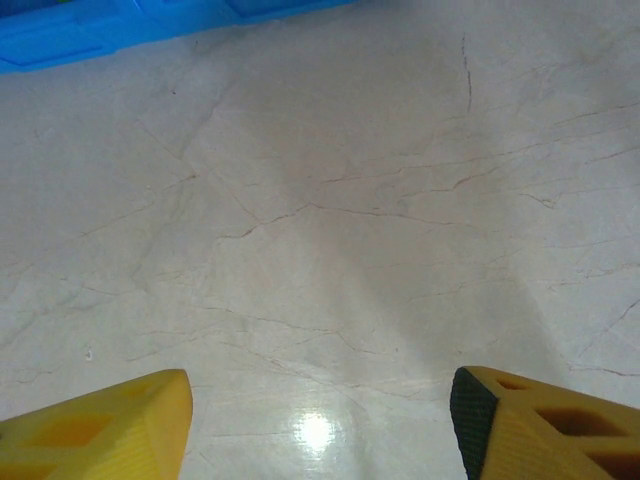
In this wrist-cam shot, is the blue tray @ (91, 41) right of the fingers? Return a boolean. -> false
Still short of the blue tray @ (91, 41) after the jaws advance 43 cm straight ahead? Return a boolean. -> false
